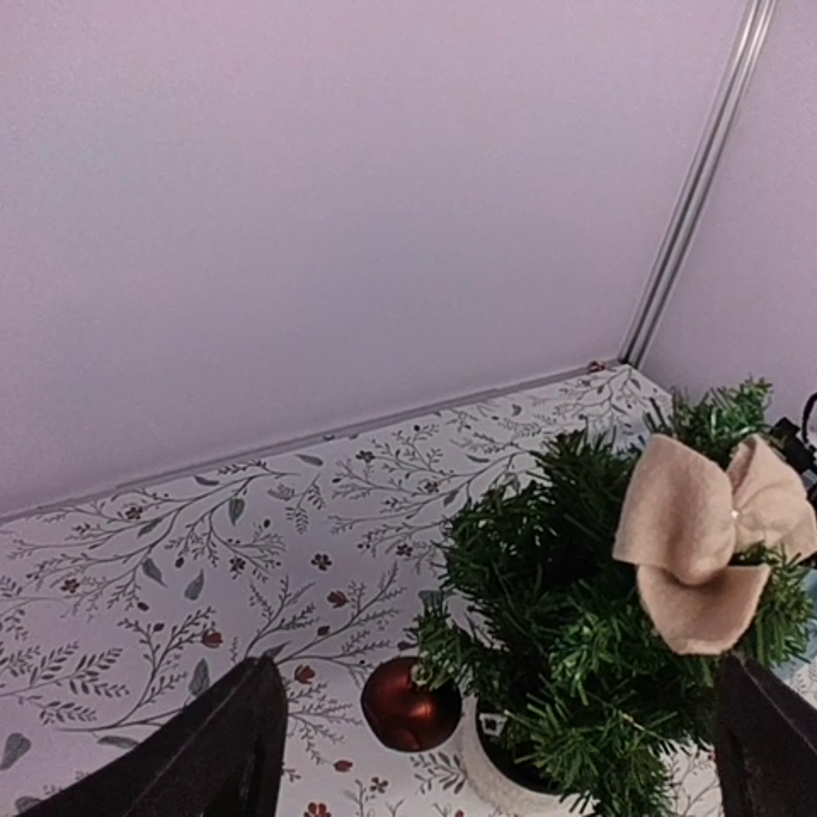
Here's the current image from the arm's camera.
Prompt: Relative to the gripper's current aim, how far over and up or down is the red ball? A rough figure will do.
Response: Left by 4 cm; down by 14 cm

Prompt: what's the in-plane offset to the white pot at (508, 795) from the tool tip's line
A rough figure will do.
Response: Right by 1 cm; down by 25 cm

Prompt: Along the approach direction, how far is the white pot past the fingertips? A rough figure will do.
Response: 10 cm

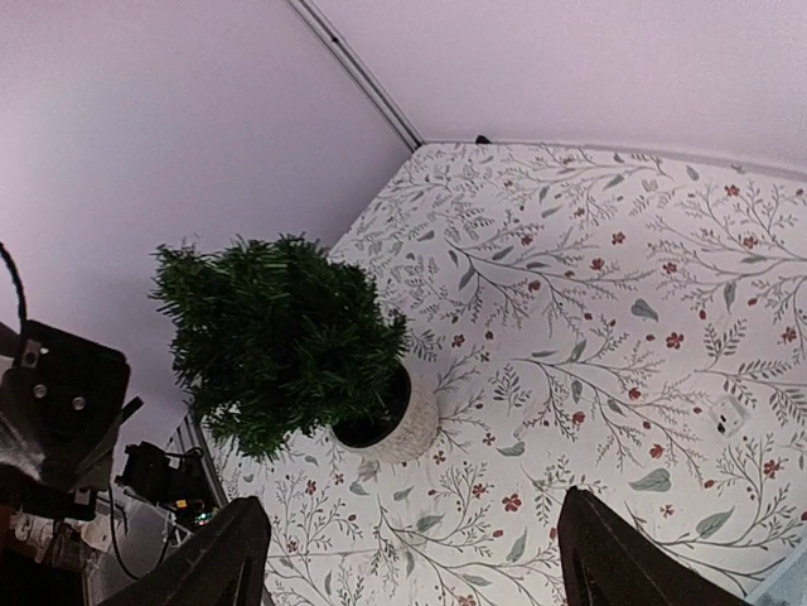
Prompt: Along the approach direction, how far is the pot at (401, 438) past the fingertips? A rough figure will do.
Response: 23 cm

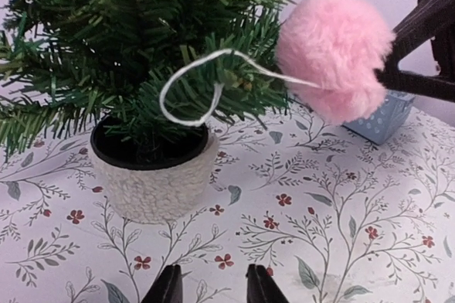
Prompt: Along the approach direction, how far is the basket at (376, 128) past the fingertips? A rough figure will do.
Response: 26 cm

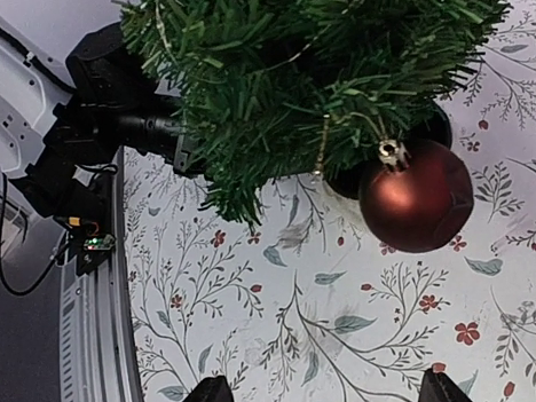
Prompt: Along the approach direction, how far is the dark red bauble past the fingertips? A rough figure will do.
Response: 9 cm

